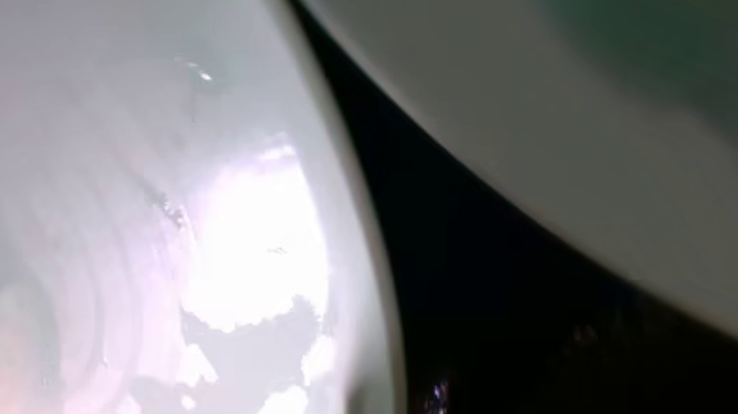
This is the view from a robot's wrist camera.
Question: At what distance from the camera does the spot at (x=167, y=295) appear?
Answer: 10.0 cm.

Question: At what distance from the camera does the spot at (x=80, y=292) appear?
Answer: 10.6 cm.

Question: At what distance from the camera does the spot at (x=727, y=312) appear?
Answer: 7.2 cm.

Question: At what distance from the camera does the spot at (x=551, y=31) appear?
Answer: 6.6 cm.

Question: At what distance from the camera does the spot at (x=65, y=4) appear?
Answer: 8.4 cm.

